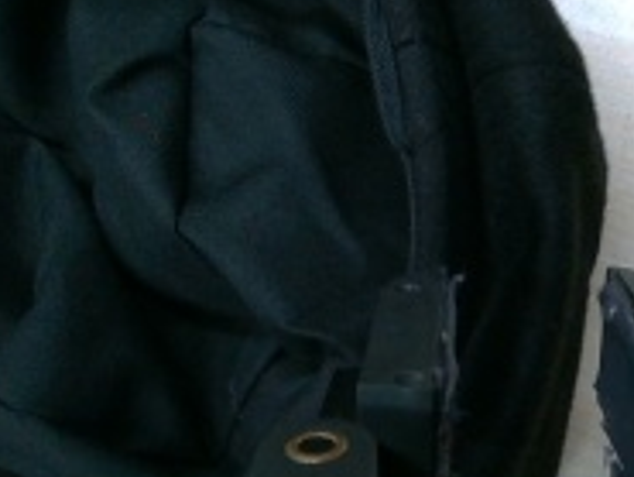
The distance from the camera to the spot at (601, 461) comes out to 16.2 cm.
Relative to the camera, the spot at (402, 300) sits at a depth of 9.2 cm.
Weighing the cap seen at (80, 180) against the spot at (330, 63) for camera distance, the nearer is the spot at (330, 63).
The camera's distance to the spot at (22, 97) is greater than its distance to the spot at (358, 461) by 11.3 cm.
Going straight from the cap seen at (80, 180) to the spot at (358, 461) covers 13.1 cm.
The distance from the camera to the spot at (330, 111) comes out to 14.2 cm.
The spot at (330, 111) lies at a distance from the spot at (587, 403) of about 8.8 cm.
